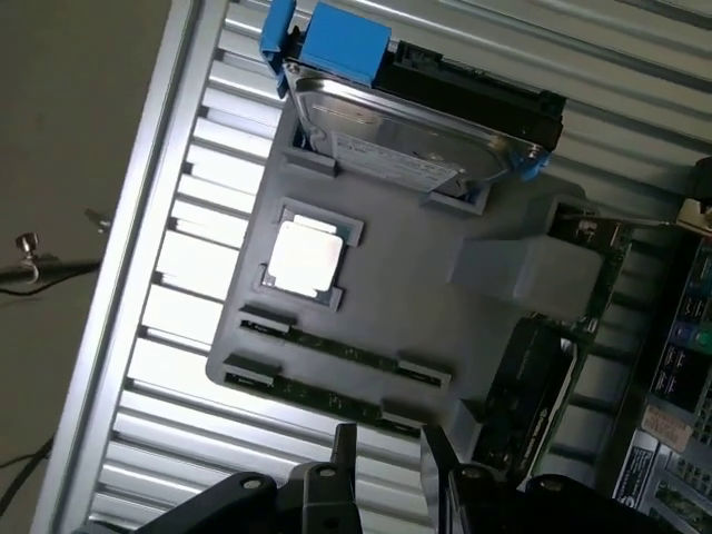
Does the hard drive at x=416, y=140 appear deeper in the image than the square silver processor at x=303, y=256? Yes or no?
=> No
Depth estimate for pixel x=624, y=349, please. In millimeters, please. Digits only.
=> 317
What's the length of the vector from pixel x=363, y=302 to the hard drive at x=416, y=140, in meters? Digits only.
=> 0.146
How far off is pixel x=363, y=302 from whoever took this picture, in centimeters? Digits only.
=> 30.0
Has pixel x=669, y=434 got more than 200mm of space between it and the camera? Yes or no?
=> Yes
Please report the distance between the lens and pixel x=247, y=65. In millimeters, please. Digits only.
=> 299
